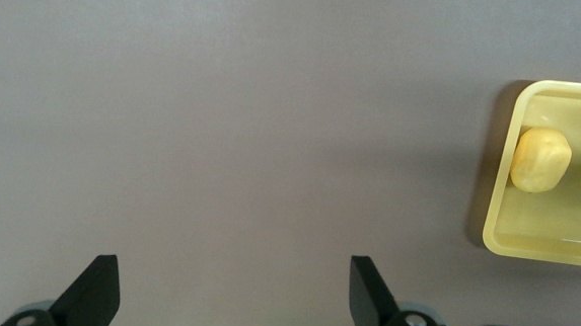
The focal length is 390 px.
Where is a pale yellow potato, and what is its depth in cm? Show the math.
Position in the image: (543, 152)
Opposite edges: (530, 192), (551, 128)
Size in pixels = sqrt((551 - 530)**2 + (192 - 128)**2) = 67 px
Real size ~ 9.0 cm
Distance = focal length * real size / size in pixels = 390 * 9.0 / 67 = 52.4 cm
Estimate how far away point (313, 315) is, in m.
0.66
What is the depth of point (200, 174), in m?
0.63
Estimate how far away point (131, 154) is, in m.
0.63
